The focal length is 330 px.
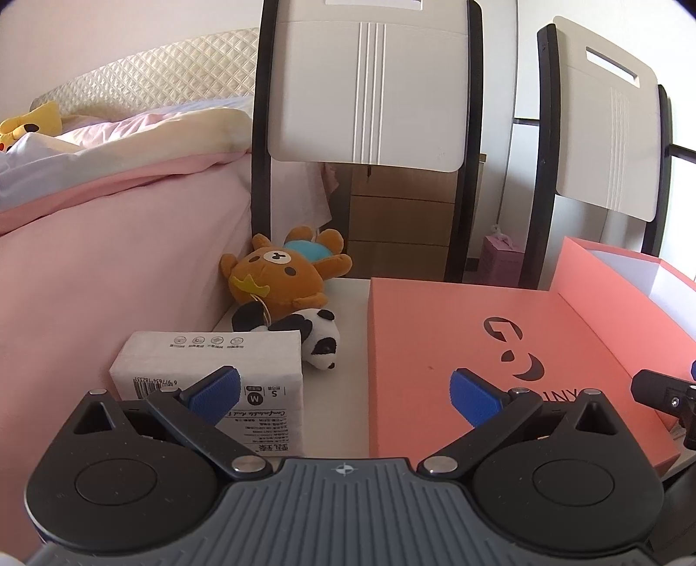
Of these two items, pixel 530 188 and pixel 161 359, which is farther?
pixel 530 188

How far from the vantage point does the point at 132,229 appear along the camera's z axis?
256 millimetres

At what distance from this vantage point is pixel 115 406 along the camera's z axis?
74 millimetres

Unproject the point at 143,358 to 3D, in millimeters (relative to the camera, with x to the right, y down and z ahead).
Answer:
(-142, 47, 197)

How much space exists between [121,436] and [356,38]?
53.1 cm

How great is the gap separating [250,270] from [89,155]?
255 millimetres

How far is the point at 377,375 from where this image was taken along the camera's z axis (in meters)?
0.28

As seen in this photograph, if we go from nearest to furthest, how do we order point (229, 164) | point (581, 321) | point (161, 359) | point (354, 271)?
point (161, 359), point (581, 321), point (229, 164), point (354, 271)

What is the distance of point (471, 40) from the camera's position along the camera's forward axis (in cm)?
36.2

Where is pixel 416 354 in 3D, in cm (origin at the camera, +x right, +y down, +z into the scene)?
(7.2, 6.1, 31.1)

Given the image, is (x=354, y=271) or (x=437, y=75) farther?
(x=354, y=271)

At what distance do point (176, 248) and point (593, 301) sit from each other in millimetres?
526

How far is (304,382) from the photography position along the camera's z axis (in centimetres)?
31.7

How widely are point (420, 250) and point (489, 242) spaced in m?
0.38

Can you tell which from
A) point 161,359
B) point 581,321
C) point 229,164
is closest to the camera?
point 161,359

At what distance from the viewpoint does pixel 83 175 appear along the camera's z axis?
266 mm

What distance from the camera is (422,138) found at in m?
0.44

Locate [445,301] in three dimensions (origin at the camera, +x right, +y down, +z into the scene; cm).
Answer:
(13.1, 1.1, 40.7)

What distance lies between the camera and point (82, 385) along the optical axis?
16.0cm

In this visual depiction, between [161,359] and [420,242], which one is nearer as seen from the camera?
[161,359]

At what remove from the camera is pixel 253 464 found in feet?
0.20

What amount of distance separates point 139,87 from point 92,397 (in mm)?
1593

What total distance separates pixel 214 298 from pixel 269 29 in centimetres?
41.7
